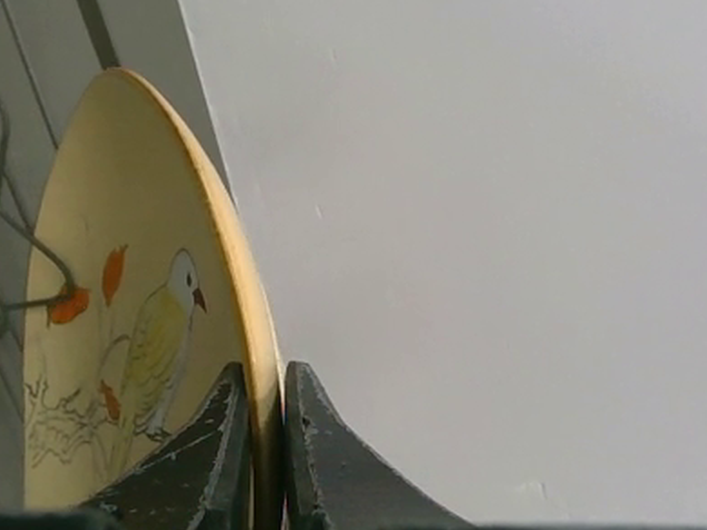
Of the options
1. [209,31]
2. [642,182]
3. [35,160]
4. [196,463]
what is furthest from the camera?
[209,31]

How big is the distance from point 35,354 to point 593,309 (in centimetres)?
32.1

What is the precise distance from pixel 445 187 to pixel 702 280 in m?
0.150

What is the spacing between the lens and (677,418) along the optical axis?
425 mm

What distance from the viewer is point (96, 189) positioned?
19.6 centimetres

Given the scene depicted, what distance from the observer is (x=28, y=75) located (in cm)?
34.8

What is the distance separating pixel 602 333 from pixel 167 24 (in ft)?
1.084

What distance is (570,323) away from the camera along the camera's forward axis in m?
0.436

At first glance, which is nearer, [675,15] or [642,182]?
[675,15]

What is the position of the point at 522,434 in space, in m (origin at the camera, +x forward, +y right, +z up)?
(0.471, 0.110, -0.111)

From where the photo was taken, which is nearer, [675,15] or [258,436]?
[258,436]

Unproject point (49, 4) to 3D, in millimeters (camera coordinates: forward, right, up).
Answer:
(367, -162, 139)

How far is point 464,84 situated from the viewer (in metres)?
0.421

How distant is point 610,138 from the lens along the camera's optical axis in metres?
0.397

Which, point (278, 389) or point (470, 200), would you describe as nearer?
point (278, 389)

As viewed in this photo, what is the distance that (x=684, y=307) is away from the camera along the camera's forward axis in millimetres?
406

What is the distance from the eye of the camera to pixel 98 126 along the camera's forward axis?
0.193 meters

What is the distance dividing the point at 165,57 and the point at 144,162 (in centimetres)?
29.4

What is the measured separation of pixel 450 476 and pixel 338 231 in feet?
0.624

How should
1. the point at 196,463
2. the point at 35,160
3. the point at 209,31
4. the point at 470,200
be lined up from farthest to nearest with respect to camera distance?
the point at 209,31, the point at 470,200, the point at 35,160, the point at 196,463

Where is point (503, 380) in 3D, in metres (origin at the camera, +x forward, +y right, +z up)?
(0.466, 0.095, -0.074)

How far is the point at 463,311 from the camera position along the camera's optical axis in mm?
463

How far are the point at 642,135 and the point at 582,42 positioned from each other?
0.190 feet
